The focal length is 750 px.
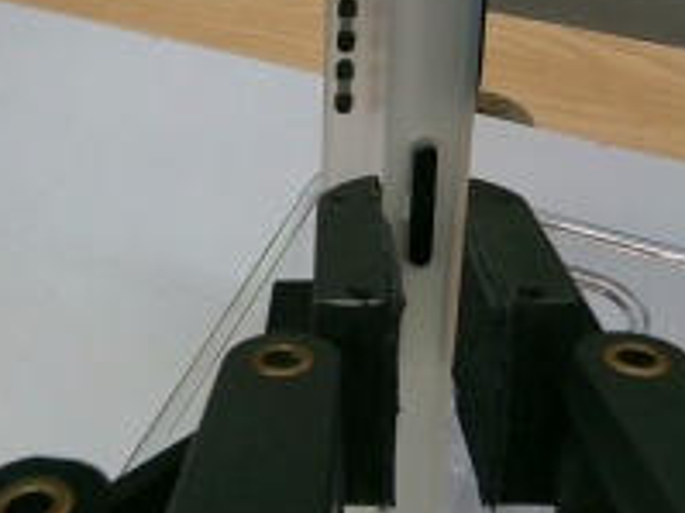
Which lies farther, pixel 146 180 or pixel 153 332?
pixel 146 180

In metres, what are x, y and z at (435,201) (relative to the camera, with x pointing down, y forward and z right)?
(-0.006, 0.079, 0.010)

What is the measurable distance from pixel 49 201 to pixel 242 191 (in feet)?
0.237

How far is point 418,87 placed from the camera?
2.85 inches

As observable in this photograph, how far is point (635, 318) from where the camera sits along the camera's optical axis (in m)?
0.226

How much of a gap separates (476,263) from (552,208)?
7.10 inches

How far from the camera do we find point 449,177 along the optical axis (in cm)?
7.7

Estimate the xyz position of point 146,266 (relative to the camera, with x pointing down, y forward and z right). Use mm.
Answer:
(3, 254, -66)

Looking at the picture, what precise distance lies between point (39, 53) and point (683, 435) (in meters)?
0.340

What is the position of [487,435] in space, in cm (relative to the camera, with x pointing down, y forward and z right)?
(2.0, 8.6, 1.6)

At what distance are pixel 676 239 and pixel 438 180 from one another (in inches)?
7.68

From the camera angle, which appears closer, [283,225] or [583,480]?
[583,480]

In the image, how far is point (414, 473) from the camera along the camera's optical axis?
99 millimetres

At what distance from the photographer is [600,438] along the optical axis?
0.067m

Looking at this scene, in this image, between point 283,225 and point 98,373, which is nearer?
point 98,373

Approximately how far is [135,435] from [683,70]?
271 mm

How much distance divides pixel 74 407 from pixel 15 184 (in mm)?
105

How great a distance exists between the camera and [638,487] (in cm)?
6.0

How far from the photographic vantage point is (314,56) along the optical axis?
1.158 ft

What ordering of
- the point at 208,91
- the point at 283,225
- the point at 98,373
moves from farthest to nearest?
the point at 208,91 → the point at 283,225 → the point at 98,373

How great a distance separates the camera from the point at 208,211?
268 mm

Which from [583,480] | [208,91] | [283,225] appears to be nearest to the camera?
[583,480]

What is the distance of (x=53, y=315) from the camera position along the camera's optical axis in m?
0.245
